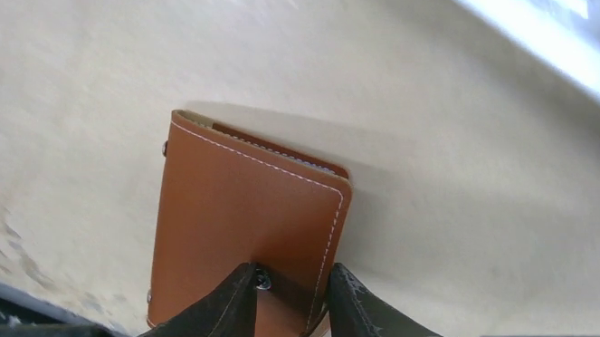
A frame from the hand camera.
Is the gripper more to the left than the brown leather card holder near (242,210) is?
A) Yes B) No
B
